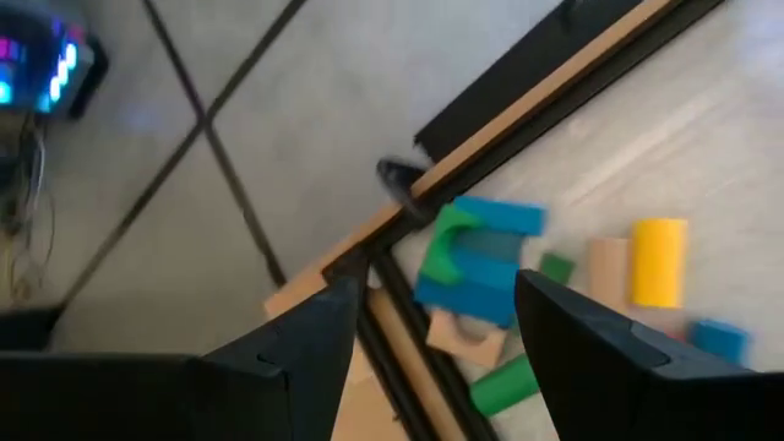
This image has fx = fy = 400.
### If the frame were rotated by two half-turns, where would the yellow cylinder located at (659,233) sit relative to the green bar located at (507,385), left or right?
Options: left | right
right

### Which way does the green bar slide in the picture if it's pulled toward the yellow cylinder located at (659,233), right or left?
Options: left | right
right

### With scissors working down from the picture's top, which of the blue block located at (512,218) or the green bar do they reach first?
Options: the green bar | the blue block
the blue block

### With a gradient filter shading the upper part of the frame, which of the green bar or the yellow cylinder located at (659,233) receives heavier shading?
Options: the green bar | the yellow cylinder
the yellow cylinder

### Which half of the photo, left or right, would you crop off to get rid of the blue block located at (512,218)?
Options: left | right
right

